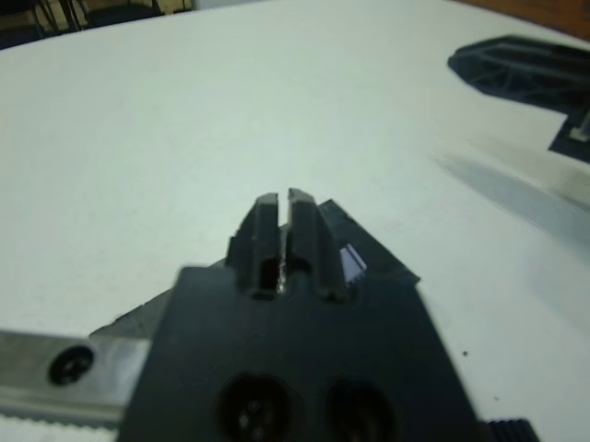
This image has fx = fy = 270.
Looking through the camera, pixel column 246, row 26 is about 39 centimeters away.
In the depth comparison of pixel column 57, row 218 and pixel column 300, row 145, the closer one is pixel column 57, row 218.
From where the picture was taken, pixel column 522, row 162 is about 21 centimeters away.
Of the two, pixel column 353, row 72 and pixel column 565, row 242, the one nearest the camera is pixel column 565, row 242.
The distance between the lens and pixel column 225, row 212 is 17 centimeters.
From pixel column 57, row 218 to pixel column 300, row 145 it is 17 centimeters.
